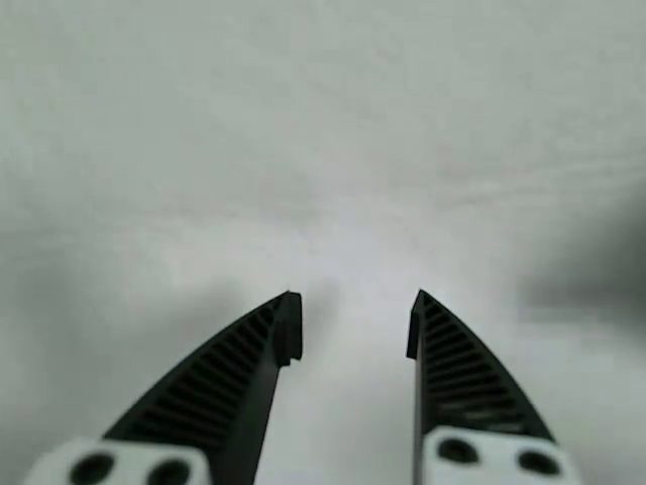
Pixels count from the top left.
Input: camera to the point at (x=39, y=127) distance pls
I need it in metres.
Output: Depth: 0.135m.
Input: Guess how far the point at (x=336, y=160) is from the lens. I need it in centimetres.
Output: Roughly 14.0cm.
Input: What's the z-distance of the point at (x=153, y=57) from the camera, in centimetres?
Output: 12.5cm.
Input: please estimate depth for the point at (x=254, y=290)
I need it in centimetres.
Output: About 16.4cm.
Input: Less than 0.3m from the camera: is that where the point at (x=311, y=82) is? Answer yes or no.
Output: Yes.
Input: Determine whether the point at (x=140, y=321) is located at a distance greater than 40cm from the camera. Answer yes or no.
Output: No.
